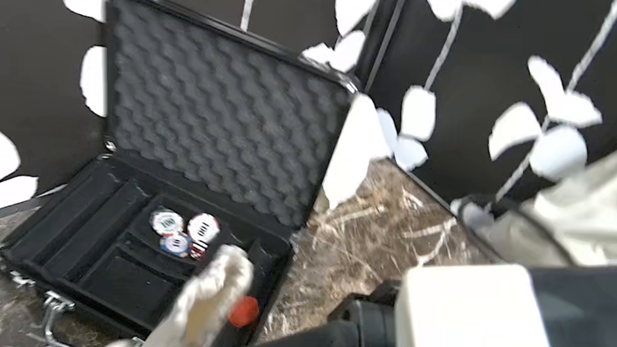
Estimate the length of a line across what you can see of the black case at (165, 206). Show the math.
Actual span ~ 31.8 cm
Opposite edges: (112, 330), (242, 32)
Apparent span = sqrt((242 - 112)**2 + (330 - 32)**2) = 325 px
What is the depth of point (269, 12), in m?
0.649
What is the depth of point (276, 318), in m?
0.523
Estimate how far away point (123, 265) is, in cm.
51.6
